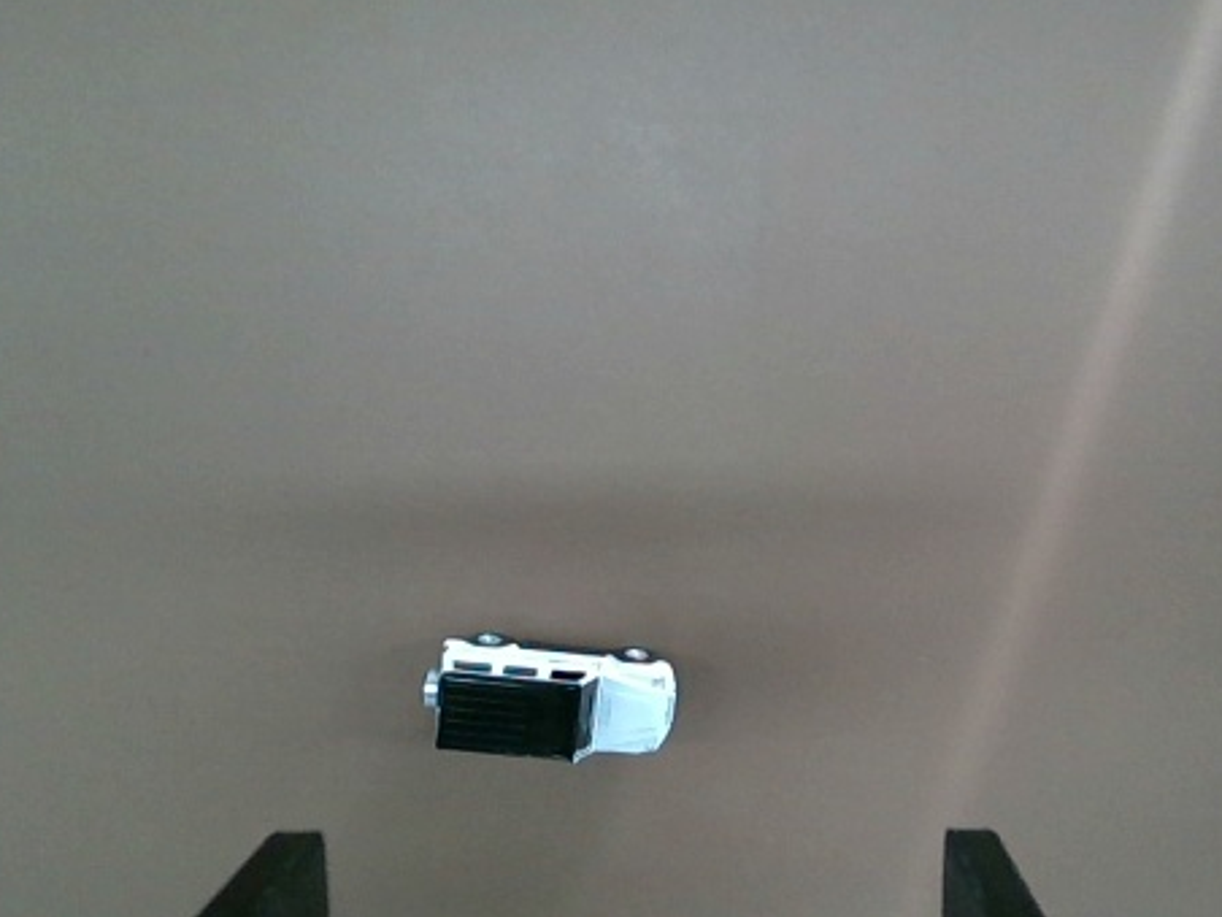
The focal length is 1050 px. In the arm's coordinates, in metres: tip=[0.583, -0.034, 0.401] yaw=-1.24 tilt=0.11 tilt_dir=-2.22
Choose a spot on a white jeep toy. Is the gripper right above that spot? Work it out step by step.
White jeep toy: pixel (506, 699)
Where the gripper would land: (637, 437)
Error right in the image: about -0.071 m
Error up in the image: about -0.127 m
Image right, in the arm's axes = (cos(yaw), sin(yaw)) = (cos(-1.24), sin(-1.24)) = (0.325, -0.946)
Image up, in the arm's axes = (-sin(yaw), cos(yaw)) = (0.946, 0.325)
Move = error right * image right + error up * image up = -0.071 * (0.325, -0.946) + (-0.127) * (0.946, 0.325) = (-0.143, 0.026) m
Target = tip + move = (0.583, -0.034) + (-0.143, 0.026) = (0.440, -0.008) m
Length of the move = sqrt((-0.143)^2 + 0.026^2) = 0.145 m
Lined up (within 0.02 m)? 0.145 >= 0.02, so no
